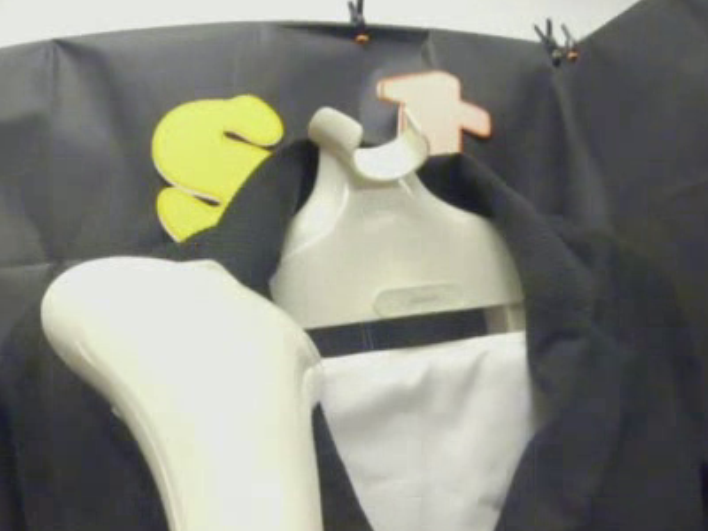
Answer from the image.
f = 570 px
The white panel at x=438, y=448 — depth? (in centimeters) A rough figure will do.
24 centimeters
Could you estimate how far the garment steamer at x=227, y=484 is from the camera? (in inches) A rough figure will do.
4 inches
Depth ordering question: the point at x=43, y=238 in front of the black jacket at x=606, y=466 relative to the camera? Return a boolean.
false
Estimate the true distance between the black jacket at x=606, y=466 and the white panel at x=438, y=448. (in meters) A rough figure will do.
0.08 meters
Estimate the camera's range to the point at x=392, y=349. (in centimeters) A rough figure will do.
25 centimeters
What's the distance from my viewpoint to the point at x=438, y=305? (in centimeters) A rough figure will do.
27 centimeters
